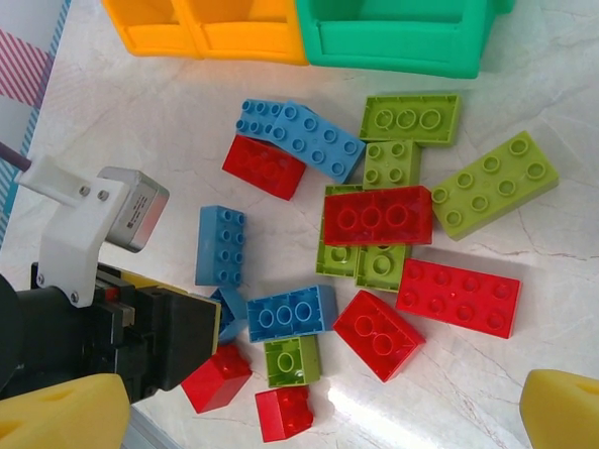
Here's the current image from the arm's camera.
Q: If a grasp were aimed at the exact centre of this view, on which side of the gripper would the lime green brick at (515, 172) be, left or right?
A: right
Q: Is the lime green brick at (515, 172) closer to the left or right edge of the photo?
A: right
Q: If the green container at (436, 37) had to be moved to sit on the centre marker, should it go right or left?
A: left
